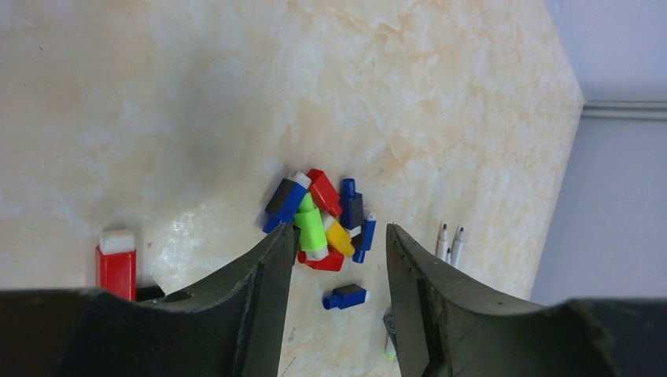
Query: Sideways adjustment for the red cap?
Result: left: 9.0 cm
